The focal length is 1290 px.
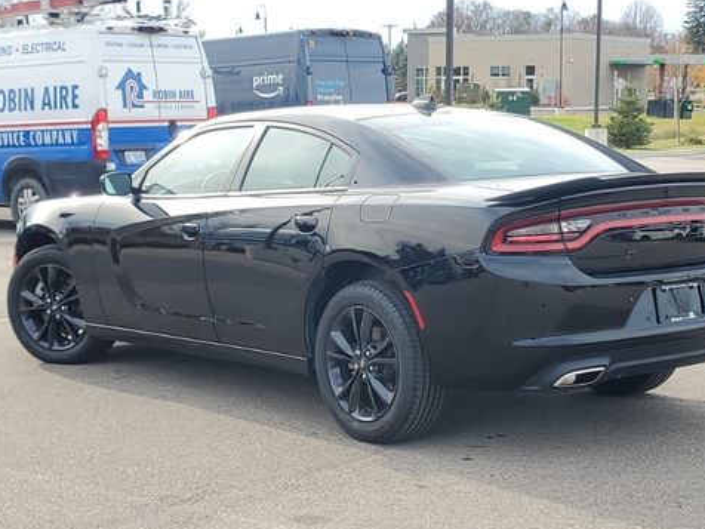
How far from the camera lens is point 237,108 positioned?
25.7 m

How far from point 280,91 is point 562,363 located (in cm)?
1920

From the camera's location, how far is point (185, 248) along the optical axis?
6.94 meters

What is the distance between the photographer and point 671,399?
681cm

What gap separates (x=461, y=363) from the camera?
5597 millimetres

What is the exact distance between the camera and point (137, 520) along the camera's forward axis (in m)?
4.96

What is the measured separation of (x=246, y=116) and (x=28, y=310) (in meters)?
2.05

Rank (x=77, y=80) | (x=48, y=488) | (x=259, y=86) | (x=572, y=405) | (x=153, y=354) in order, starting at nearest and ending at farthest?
(x=48, y=488)
(x=572, y=405)
(x=153, y=354)
(x=77, y=80)
(x=259, y=86)

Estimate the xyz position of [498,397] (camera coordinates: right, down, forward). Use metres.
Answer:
(0.78, 0.71, 6.89)

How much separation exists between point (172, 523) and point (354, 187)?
200cm

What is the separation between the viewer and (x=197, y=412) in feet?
21.9

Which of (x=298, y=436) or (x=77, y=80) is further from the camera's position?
(x=77, y=80)

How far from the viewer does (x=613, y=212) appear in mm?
5579

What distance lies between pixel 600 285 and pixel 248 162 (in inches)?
87.7

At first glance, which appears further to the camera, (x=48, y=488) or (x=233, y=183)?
(x=233, y=183)

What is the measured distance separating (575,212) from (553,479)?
113cm

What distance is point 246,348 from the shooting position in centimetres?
665

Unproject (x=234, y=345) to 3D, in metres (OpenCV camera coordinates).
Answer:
(-0.61, 0.42, 6.72)

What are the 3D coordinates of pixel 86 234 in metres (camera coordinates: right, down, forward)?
(-1.56, -0.17, 7.64)

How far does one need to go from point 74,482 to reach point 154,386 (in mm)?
1870

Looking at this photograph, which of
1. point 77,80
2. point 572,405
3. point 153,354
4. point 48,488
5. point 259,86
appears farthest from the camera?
point 259,86

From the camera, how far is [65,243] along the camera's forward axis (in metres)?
7.79

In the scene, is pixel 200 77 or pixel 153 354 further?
pixel 200 77
